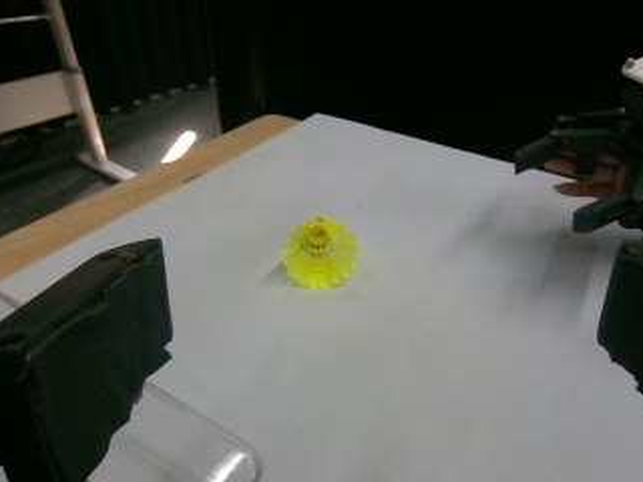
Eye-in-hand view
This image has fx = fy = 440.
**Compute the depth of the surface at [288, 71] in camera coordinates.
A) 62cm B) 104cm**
B)

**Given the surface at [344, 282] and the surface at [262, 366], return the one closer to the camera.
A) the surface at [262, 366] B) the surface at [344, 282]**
A)

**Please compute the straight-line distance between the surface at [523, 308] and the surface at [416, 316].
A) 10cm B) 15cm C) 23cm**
A)

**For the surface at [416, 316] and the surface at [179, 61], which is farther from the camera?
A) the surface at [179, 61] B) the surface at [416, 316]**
A)

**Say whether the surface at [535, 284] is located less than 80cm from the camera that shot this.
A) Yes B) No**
A)

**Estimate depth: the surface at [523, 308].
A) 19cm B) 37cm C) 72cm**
B)

